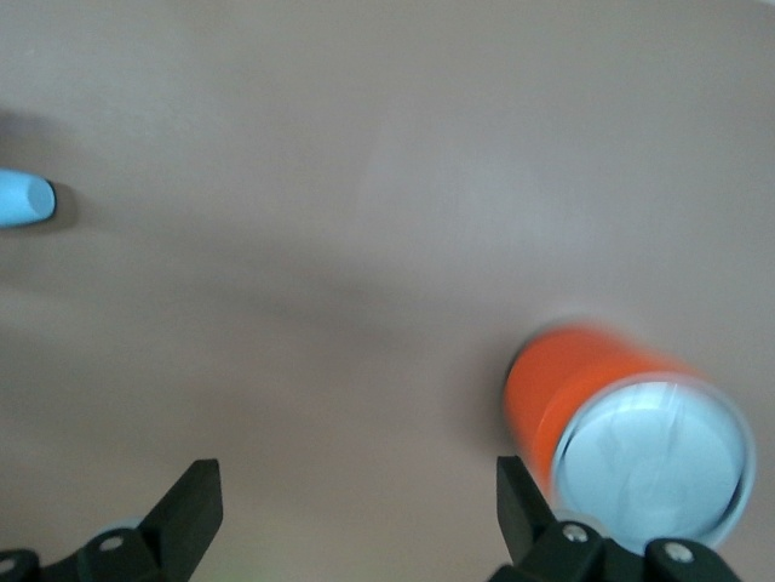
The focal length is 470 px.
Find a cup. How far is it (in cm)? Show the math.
Position in the image: (21, 199)
Opposite edges: (28, 173), (28, 224)
Apparent span = 224 - 173 = 51 px
Actual span: about 6.3 cm
Distance = focal length * actual span / apparent span = 470 * 6.3 / 51 = 58.1 cm
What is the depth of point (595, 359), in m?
0.449
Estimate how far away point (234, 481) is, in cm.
65.7
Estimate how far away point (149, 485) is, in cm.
67.0
